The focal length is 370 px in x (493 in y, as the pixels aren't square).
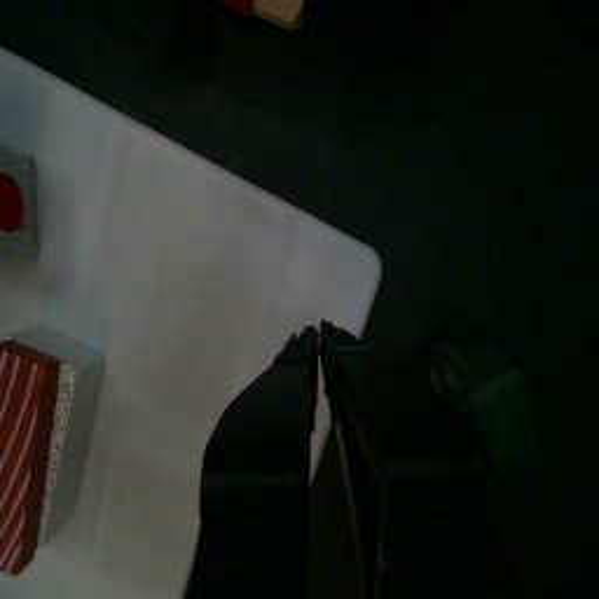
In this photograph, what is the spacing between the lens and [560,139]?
0.495 feet

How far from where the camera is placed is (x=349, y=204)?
163 mm

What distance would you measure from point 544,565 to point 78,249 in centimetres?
24.4

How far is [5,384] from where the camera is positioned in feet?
0.498

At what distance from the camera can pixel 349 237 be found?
162 millimetres

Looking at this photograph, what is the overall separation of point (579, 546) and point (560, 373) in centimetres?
6.0

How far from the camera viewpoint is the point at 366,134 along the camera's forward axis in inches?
6.29

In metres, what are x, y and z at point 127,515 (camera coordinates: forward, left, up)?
(0.185, 0.088, -0.083)

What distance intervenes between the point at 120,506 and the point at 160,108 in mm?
149

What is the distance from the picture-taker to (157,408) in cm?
17.9

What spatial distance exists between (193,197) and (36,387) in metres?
0.088

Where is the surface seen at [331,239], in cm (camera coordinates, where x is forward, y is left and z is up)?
(16.3, -1.3, 1.9)

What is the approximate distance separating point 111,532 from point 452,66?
23.2 cm

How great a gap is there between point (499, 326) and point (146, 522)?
0.183 meters

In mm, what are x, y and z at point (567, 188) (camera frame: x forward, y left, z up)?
(152, -111, 34)

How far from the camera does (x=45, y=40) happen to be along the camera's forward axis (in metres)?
0.175

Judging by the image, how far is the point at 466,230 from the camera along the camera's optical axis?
0.158 metres

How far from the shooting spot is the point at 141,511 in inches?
7.24
